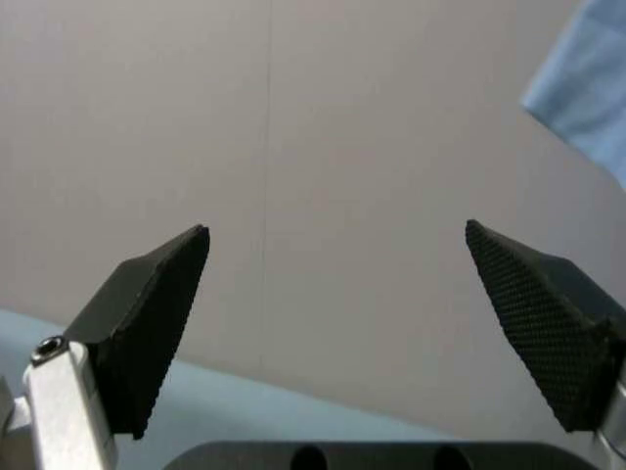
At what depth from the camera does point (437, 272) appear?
1.856ft

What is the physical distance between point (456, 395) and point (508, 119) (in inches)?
14.25

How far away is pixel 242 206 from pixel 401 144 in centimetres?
34.7

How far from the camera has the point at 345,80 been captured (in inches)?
24.01

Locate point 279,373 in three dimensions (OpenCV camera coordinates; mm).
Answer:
(-68, 226, 698)

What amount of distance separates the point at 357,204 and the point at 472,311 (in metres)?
0.248

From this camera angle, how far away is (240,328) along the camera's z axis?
0.731m

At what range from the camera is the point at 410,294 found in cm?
58.6

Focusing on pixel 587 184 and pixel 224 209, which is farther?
pixel 224 209

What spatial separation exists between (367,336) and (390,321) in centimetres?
5.2

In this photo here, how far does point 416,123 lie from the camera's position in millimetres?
571

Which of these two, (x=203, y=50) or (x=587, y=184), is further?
(x=203, y=50)

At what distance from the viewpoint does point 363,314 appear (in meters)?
0.623

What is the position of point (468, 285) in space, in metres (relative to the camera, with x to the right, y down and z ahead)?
(0.274, 0.064, 0.547)

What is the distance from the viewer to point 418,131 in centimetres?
57.0

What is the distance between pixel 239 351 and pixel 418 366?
394mm

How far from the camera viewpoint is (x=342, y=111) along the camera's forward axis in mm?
615

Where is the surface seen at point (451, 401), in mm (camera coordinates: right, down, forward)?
(251, 221, 560)

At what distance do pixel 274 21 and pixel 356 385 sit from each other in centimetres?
58.0

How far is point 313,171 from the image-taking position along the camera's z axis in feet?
2.107
